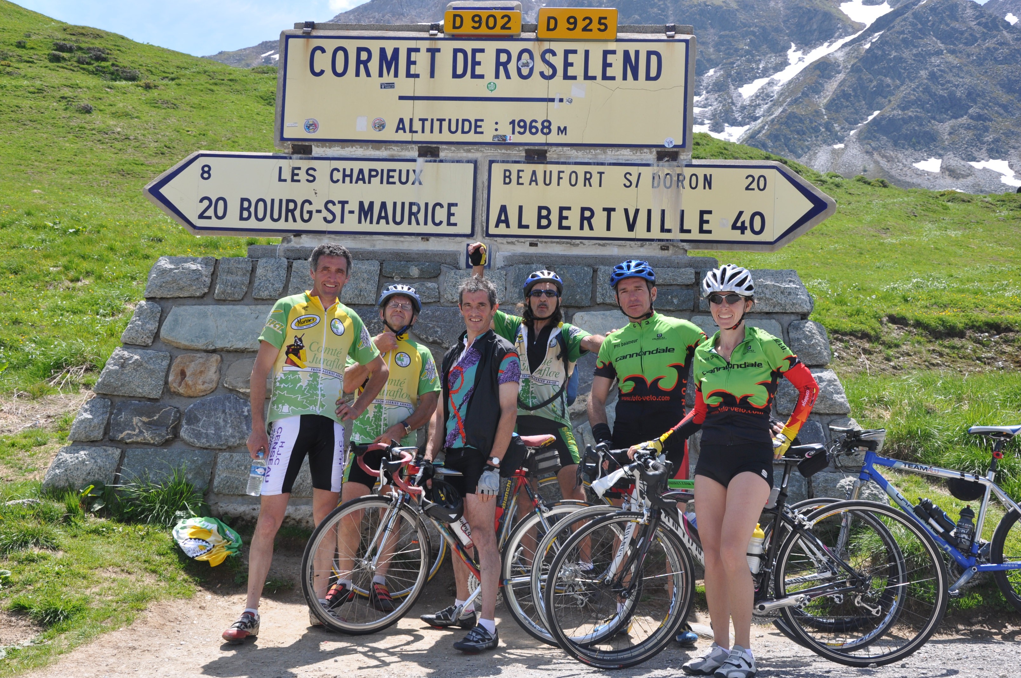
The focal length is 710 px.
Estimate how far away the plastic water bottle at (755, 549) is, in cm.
357.2
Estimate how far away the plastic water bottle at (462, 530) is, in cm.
394.3
